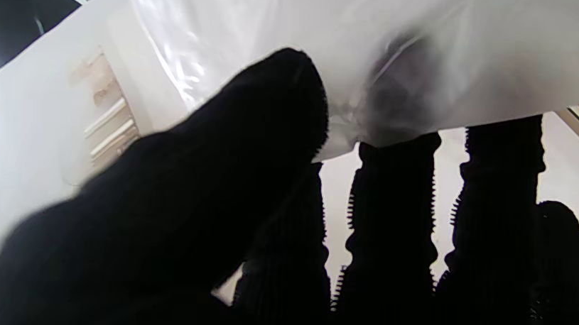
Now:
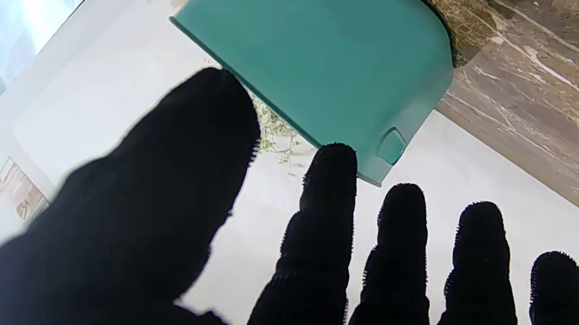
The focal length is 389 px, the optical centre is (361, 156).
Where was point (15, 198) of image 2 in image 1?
[94, 85]
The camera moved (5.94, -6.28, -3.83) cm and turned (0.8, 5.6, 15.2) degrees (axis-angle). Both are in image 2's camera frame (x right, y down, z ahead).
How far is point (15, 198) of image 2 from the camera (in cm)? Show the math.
Same point in image 1: (94, 85)
Lens distortion: small
Corrected for the turn = (94, 85) rotated by (-0.8, -5.6, -15.2) degrees = (25, 168)
Shift in y = 168 − 198 = -30 px
Pixels from centre = 168 − 156 = 12 px
Depth = (focal length × move down − pixels from centre × move ahead) ÷ shift = (389 × (-6.28) − 12 × (-3.83)) ÷ (-30) = (-2442.92 − (-45.96)) ÷ (-30) = -2396.96 ÷ (-30) = 79.9 cm
